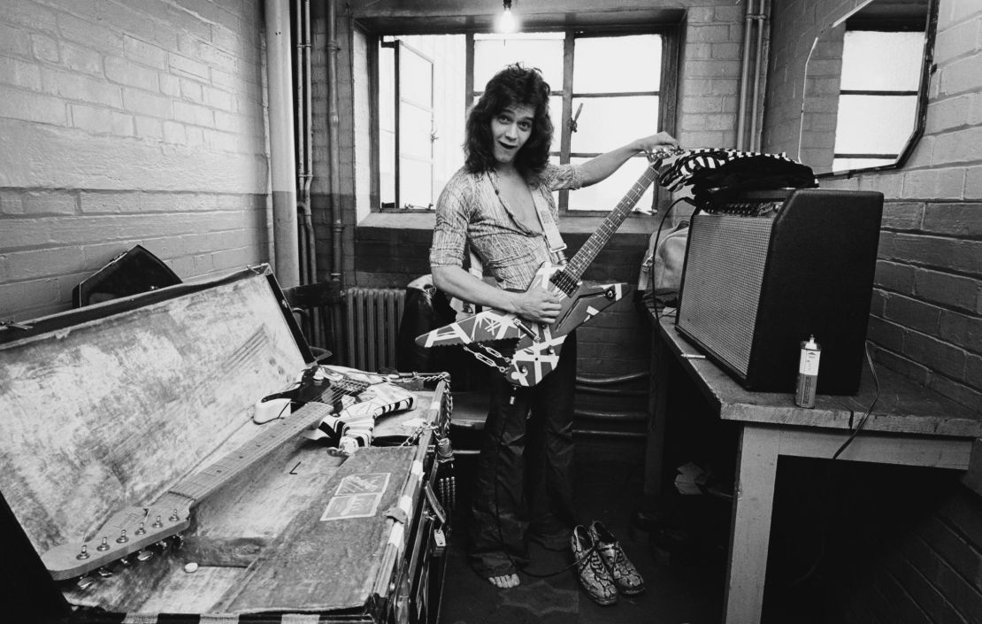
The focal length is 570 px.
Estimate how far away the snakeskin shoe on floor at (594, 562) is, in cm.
224.6
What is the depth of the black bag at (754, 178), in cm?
164.6
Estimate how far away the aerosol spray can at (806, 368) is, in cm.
138.6
